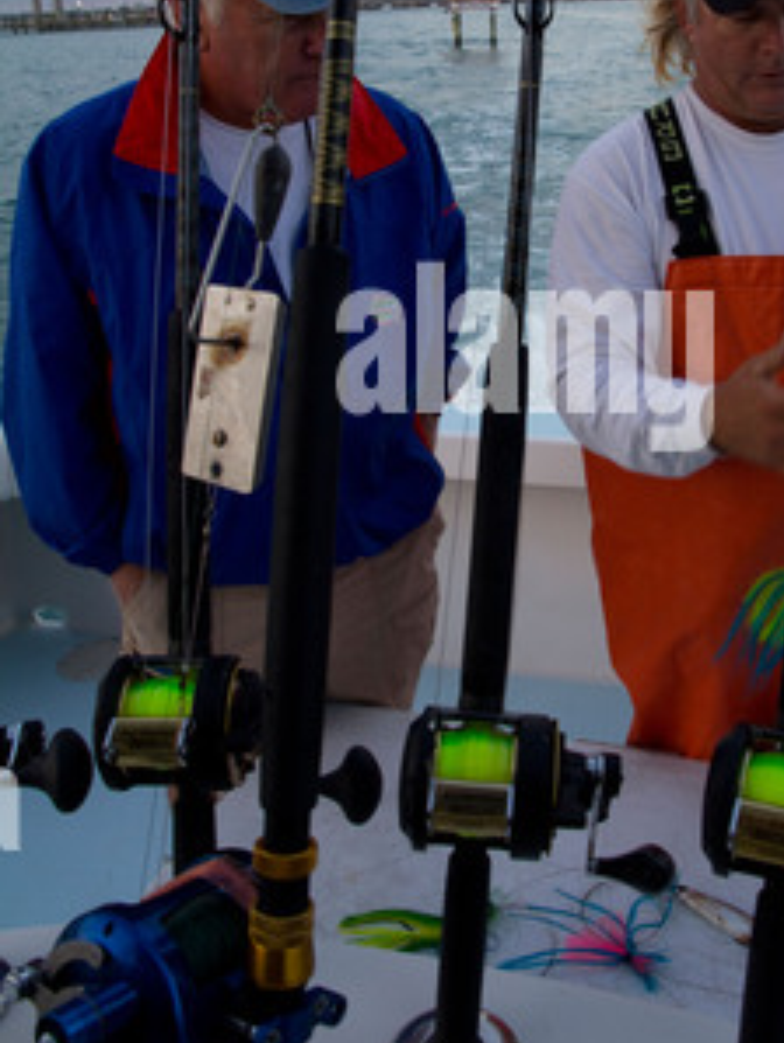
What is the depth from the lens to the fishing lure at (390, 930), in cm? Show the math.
Opposite edges: (339, 922), (440, 936)
Real span parallel to the image plane ≈ 8.6 cm
Span in pixels = √((440 - 339)² + (936 - 922)²) = 102 px
Focal length ≈ 1260 px
Depth = focal length × real span / span in pixels = 1260 × 8.6 / 102 = 106.2 cm
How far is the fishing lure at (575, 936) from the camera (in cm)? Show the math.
Opposite edges: (500, 961), (659, 983)
Real span parallel to the image plane ≈ 13.5 cm
Span in pixels = √((659 - 500)² + (983 - 961)²) = 161 px
Depth = focal length × real span / span in pixels = 1260 × 13.5 / 161 = 105.7 cm
